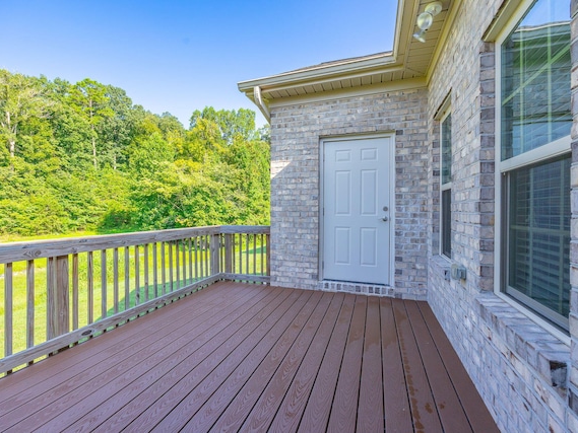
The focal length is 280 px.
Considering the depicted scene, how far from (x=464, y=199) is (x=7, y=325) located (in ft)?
10.3

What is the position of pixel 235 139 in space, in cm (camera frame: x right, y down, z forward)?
(-292, -420, 1543)

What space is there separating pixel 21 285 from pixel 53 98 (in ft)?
38.1

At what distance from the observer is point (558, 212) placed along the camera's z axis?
111 cm

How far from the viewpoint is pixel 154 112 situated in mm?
19331

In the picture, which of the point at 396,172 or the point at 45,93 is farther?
the point at 45,93

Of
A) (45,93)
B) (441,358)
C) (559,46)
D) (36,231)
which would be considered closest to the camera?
(559,46)

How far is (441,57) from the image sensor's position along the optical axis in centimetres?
263

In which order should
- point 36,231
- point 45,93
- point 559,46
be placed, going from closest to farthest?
point 559,46, point 36,231, point 45,93

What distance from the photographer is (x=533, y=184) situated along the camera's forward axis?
1.30m

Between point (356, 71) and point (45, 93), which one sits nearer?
point (356, 71)

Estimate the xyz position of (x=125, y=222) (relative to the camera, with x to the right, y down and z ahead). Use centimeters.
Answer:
(-757, 28, 1317)

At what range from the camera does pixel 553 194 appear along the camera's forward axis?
3.78 feet

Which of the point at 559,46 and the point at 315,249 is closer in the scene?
the point at 559,46

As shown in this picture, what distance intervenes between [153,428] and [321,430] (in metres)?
0.82

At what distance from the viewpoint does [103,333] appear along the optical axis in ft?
8.24

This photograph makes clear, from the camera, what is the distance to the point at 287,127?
394 cm

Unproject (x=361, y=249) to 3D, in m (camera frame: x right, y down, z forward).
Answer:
(0.94, 0.43, 3.67)

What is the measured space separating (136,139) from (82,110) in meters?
3.38

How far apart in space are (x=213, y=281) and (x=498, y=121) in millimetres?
3742

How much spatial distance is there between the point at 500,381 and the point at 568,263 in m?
0.71

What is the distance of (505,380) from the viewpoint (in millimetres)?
1309

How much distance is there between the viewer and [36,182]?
37.6 ft
